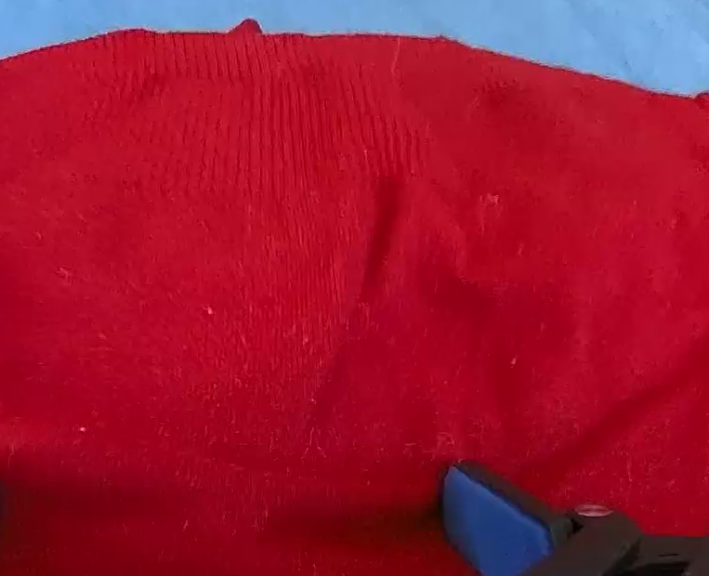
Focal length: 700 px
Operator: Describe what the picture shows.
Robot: A red knitted garment with a ribbed section lies on a light blue surface, with a dark gripper finger with a blue pad at the lower right.
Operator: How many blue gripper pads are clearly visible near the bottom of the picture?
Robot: One
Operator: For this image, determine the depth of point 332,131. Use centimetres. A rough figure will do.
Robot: About 19 cm.
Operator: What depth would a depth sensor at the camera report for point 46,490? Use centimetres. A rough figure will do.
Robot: About 12 cm.
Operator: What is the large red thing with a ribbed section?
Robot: A knitted garment
